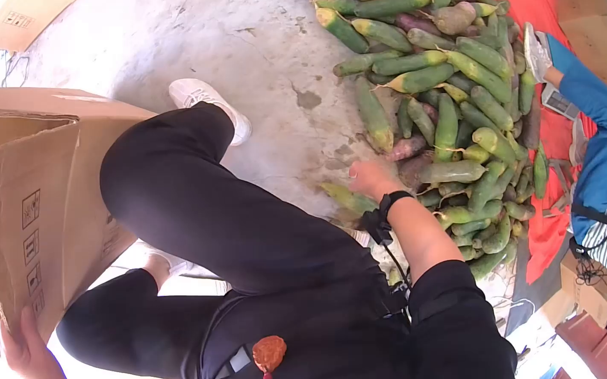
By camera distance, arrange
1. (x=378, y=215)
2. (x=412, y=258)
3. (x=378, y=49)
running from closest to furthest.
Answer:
1. (x=412, y=258)
2. (x=378, y=215)
3. (x=378, y=49)

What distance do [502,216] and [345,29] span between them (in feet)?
2.40

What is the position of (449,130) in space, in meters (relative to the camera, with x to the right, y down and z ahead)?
(0.353, -0.149, 0.556)

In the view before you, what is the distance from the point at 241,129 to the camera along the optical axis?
587mm

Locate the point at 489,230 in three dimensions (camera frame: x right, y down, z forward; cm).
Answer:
(56.8, 10.6, 64.5)

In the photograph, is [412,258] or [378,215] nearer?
[412,258]

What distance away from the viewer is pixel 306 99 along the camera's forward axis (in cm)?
64.3

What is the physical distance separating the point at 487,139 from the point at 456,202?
8.52 inches

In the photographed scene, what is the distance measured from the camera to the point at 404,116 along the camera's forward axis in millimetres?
627

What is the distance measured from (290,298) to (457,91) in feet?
2.00

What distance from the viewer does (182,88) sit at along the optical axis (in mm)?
560

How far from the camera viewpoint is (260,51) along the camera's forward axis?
603mm

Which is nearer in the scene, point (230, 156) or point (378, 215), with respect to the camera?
point (378, 215)

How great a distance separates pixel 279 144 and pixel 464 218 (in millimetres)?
510

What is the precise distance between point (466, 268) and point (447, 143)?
398mm

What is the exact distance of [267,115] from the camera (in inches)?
25.23

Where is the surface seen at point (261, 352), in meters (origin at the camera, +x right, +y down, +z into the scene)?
(-0.039, 0.161, 0.223)

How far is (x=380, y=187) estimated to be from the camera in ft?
1.50

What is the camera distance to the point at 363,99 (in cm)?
60.6

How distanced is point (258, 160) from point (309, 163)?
129 millimetres

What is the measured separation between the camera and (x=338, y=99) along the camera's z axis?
64.9 cm

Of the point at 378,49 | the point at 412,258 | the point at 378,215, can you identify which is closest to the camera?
the point at 412,258
